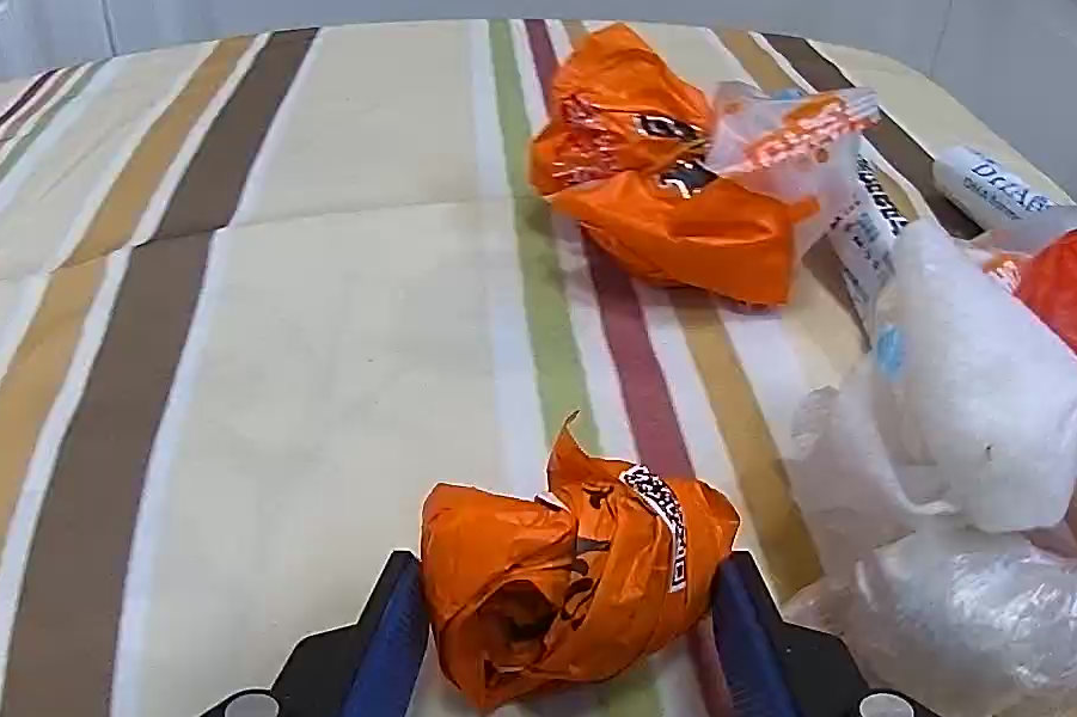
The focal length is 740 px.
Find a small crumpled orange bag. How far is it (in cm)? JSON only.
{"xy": [573, 584], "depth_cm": 10.2}
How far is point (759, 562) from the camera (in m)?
0.149
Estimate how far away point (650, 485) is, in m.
0.111
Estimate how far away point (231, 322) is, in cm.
19.1
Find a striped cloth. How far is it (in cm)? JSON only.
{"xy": [93, 357], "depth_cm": 17.7}
